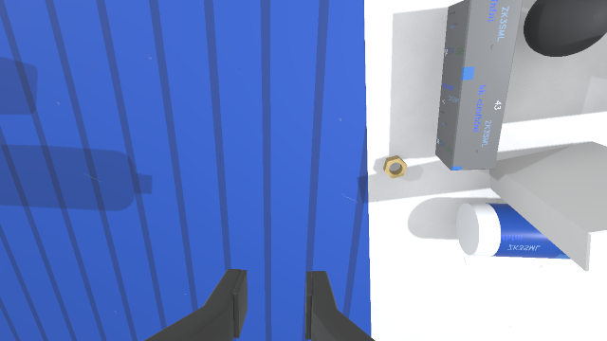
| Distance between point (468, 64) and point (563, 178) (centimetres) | 9.9 |
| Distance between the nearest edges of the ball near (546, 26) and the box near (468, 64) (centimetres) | 1.4 |
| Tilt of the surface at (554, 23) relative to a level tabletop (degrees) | 49 |
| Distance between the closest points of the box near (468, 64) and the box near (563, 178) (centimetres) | 1.6 |
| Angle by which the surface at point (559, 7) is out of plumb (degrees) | 40 |
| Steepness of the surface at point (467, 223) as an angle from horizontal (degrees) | 90 |
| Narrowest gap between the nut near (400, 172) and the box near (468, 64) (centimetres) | 2.4 |
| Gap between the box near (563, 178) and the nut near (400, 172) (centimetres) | 6.6 |
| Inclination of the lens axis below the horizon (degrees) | 67 |
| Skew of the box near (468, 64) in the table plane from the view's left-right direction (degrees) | 85 |
